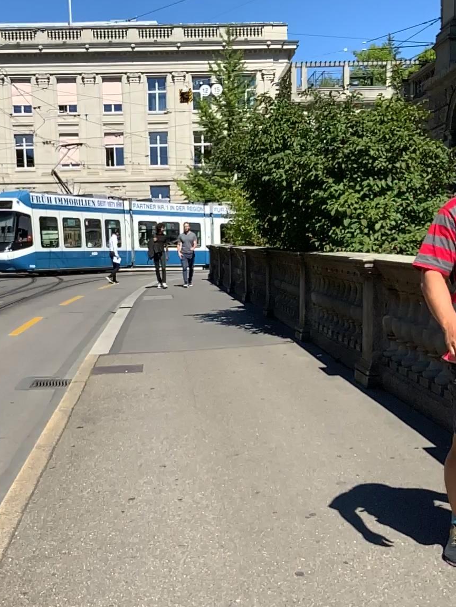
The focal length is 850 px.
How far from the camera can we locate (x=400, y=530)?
3721 millimetres

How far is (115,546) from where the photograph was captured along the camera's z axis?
3.57 m

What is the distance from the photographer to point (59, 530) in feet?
12.3

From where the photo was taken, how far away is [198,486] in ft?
14.5

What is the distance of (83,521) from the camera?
3855mm

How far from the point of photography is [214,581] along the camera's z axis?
3183 mm
